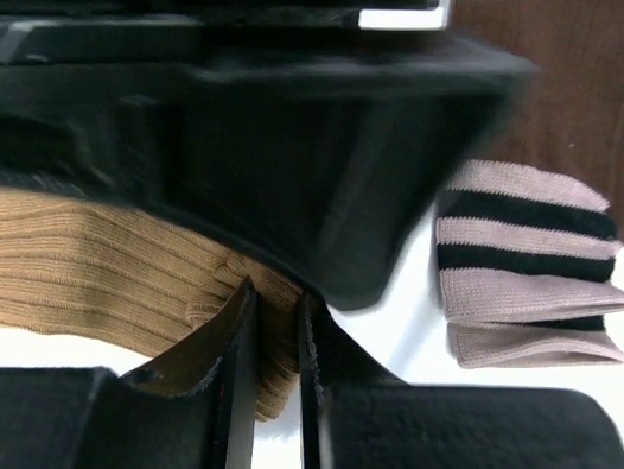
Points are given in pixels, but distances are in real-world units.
Q: Measure point (536, 314) to point (177, 293), straight line. A rough figure will do.
A: About 5 inches apart.
Q: Find which of point (536, 314) and point (348, 245) lies farther from the camera.
A: Farther: point (536, 314)
Q: Looking at this photo, what's the depth of point (247, 50)? A rough figure will do.
A: 2 inches or so.
Q: Which is at a greater distance from the camera, point (616, 272) or point (177, 293)?
A: My answer is point (616, 272).
Q: need distance point (148, 43) to point (274, 118)
A rough figure will do.
A: They're about 1 inch apart.
